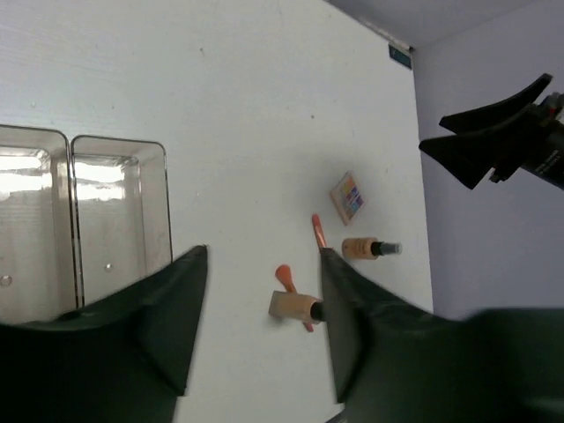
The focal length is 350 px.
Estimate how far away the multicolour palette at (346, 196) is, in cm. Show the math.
Physical span ≈ 6.9 cm
Opposite edges: (339, 181), (355, 215)
Apparent span = √((355 − 339)² + (215 − 181)²) = 38 px
Depth = focal length × physical span / apparent span = 350 × 6.9 / 38 = 63.6 cm
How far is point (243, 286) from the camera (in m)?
0.442
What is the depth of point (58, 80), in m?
0.316
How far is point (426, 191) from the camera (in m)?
0.864
